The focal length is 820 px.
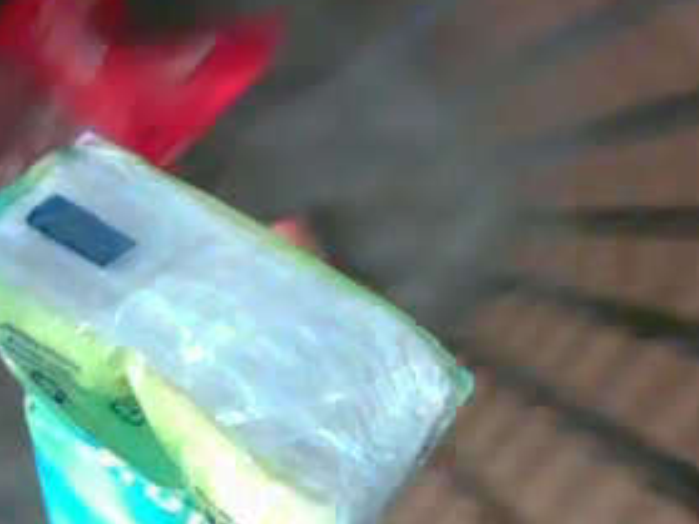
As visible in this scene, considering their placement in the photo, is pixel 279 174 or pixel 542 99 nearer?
pixel 542 99

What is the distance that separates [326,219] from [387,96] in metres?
0.06

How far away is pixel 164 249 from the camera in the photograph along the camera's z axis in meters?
0.09

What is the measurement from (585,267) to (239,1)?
168 millimetres

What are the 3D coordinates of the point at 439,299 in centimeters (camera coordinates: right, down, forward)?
(3.7, 1.6, 34.0)

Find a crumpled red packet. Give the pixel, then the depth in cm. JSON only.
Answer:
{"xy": [56, 58], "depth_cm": 25.9}

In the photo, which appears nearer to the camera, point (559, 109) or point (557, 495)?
point (557, 495)

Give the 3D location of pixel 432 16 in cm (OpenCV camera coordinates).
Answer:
(2.8, -8.5, 28.7)

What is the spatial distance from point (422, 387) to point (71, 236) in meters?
0.04

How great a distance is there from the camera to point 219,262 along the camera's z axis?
0.296ft

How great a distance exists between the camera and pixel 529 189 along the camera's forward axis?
314mm

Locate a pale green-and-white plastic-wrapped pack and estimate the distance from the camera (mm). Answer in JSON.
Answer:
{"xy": [209, 387], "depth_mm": 78}

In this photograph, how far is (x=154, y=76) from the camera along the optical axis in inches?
10.72

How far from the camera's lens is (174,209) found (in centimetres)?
9.5

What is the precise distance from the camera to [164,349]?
8.0cm

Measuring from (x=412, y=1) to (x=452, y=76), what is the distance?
3.5 cm

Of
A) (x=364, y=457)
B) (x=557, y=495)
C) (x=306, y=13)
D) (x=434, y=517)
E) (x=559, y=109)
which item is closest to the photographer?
(x=364, y=457)

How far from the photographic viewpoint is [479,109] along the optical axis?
12.31 inches

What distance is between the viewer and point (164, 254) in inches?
3.52
